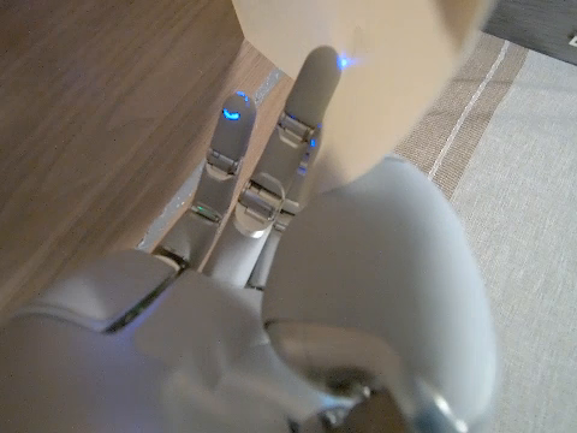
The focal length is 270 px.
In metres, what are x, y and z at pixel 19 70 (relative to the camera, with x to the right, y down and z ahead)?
(-0.136, -0.068, 0.136)

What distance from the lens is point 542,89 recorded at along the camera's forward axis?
2.190ft

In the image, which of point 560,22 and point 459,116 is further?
point 560,22

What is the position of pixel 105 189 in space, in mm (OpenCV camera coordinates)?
(-139, -19, 203)

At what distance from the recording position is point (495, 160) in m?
0.597

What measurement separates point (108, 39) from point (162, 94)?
50 millimetres

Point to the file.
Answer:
(375, 60)

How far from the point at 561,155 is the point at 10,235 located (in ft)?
2.879

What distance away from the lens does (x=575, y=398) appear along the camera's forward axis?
41.9 centimetres

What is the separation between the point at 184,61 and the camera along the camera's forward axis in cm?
21.8

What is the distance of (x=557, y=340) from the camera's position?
45.2 centimetres

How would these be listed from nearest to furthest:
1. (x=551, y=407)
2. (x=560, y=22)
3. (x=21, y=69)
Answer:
1. (x=21, y=69)
2. (x=551, y=407)
3. (x=560, y=22)

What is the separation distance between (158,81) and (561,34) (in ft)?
7.016

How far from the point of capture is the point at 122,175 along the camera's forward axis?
0.210 m

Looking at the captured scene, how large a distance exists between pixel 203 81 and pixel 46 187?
144 millimetres

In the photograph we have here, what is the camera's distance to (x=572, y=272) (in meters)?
0.494

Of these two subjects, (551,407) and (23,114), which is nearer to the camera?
(23,114)

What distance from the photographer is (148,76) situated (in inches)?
7.77
